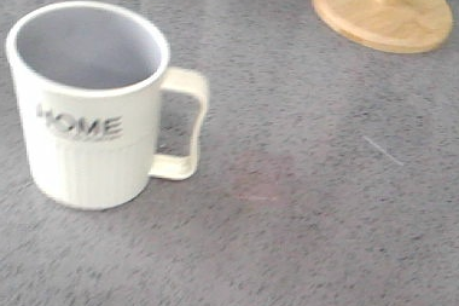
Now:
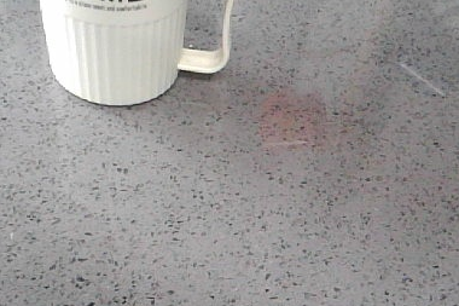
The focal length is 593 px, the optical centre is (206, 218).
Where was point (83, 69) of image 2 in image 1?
[63, 182]
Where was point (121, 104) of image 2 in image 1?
[96, 208]
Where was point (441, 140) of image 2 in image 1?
[384, 248]
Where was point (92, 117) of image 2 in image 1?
[68, 222]
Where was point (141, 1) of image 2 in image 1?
[116, 133]
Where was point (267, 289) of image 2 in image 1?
out of view
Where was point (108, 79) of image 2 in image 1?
[85, 189]
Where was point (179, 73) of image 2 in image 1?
[150, 179]
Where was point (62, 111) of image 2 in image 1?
[41, 216]
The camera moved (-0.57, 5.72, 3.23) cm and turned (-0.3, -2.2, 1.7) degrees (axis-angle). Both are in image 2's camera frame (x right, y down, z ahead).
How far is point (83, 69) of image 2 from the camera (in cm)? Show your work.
In image 1: (63, 182)
Lens distortion: small
Corrected for the turn = (63, 182) rotated by (0.3, 2.2, -1.7) degrees = (86, 183)
Parallax in y = 183 − 69 = 114 px
Pixels from centre = 183 − 218 = -35 px
Depth = (focal length × move down − pixels from centre × move ahead) ÷ parallax = (593 × 5.72 − (-35) × 3.23) ÷ 114 = (3391.96 − (-113.05)) ÷ 114 = 3505.01 ÷ 114 = 30.7 cm
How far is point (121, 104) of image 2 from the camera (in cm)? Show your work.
In image 1: (96, 208)
Lens distortion: small
Corrected for the turn = (96, 208) rotated by (0.3, 2.2, -1.7) degrees = (119, 208)
Parallax in y = 208 − 104 = 104 px
Pixels from centre = 208 − 218 = -10 px
Depth = (focal length × move down − pixels from centre × move ahead) ÷ parallax = (593 × 5.72 − (-10) × 3.23) ÷ 104 = (3391.96 − (-32.3)) ÷ 104 = 3424.26 ÷ 104 = 32.9 cm
